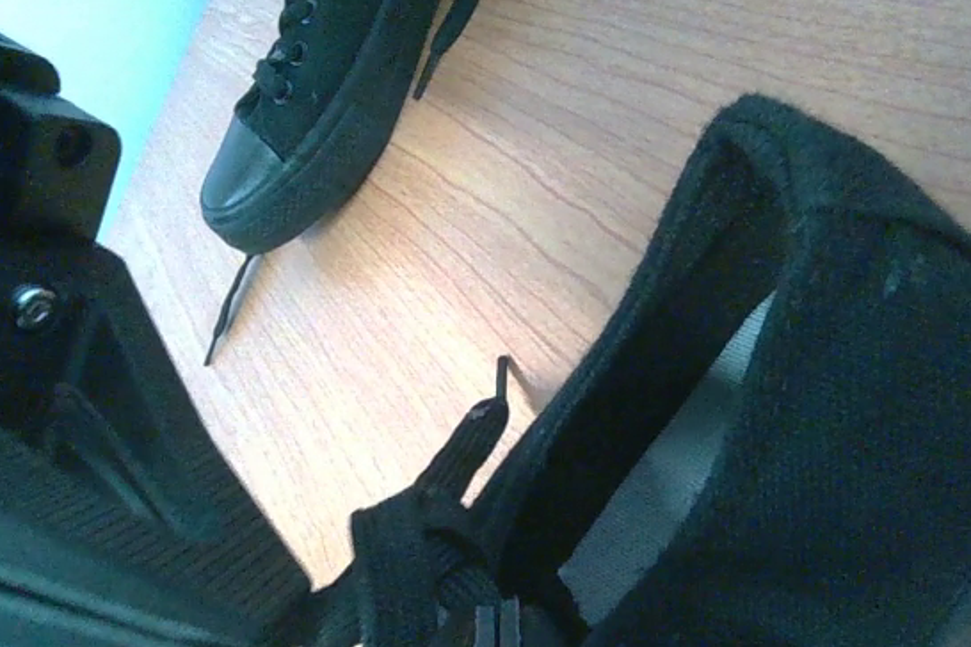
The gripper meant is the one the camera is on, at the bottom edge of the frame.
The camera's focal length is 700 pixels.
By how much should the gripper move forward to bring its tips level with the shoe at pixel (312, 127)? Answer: Approx. 0.221 metres.
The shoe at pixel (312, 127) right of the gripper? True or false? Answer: False
